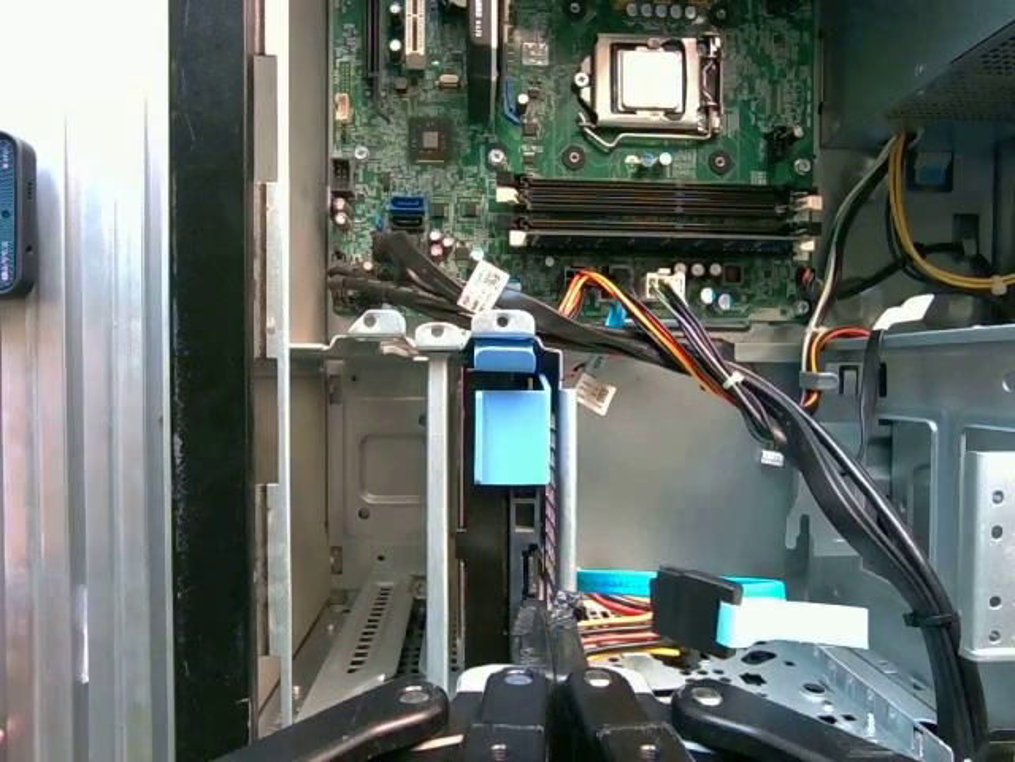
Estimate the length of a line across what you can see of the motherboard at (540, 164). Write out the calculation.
Physical size ≈ 24.0 cm
Endpoints: (332, 164), (812, 164)
Size in the image = 812 - 332 = 480 px
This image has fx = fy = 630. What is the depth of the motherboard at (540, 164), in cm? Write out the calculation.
Depth = focal length · physical size / size in the image = 630 · 24.0 / 480 = 31.5 cm
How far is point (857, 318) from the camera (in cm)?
33.2
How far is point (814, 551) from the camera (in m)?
0.279
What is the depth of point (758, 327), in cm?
33.1
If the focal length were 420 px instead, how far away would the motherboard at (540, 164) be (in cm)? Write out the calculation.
Depth = focal length · physical size / size in the image = 420 · 24.0 / 480 = 21.0 cm
